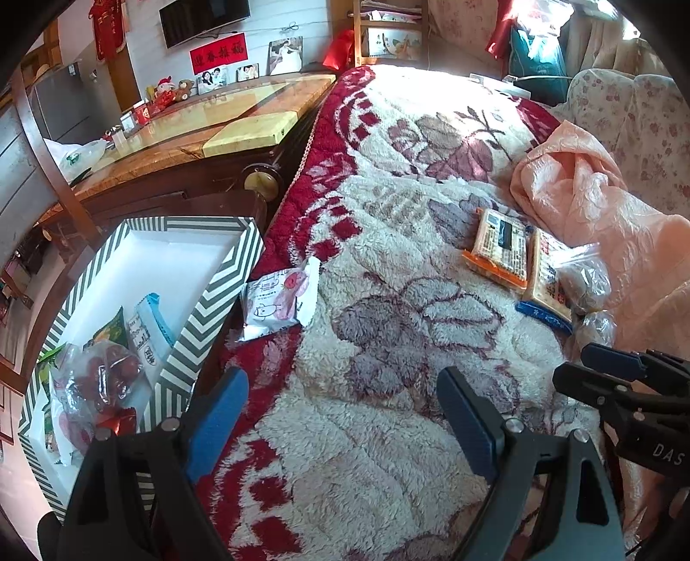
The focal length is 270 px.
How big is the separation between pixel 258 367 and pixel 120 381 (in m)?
0.110

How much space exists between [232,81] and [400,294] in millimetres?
2102

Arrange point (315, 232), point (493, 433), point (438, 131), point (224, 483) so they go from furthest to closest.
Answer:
point (438, 131), point (315, 232), point (224, 483), point (493, 433)

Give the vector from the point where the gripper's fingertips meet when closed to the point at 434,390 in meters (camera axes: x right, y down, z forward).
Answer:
(0.059, 0.024, 0.022)

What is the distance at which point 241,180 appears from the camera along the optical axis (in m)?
0.505

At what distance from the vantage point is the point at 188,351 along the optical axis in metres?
0.150

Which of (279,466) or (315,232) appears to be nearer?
(279,466)

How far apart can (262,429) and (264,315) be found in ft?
0.262

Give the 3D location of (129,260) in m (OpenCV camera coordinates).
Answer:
(-0.260, -0.046, 0.247)

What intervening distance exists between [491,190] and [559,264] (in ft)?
0.657

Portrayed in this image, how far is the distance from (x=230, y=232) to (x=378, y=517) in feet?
0.823

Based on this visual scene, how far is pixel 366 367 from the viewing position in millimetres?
164

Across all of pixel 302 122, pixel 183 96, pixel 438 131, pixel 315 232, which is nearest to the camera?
pixel 315 232

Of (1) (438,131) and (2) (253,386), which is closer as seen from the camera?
(2) (253,386)

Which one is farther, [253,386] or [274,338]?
[274,338]

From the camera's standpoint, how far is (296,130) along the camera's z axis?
0.507 meters

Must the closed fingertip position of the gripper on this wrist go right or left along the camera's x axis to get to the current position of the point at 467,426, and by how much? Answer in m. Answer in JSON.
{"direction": "right", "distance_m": 0.043}

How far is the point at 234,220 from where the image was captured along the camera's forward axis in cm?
20.9

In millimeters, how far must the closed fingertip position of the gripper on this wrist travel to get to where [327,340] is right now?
56

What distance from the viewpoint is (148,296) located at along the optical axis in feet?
0.576

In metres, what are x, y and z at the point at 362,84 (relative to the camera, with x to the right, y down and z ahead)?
(0.039, -0.383, 0.363)

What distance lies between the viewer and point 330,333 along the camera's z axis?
0.193m

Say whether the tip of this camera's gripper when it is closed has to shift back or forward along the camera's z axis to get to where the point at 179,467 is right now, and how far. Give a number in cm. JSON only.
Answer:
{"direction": "back", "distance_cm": 8.2}

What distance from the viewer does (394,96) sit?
1.125 ft

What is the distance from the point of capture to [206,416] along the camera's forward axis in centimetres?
7.3

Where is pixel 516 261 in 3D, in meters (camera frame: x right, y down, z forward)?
(0.158, -0.032, 0.200)

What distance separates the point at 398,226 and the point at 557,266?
6.40 inches
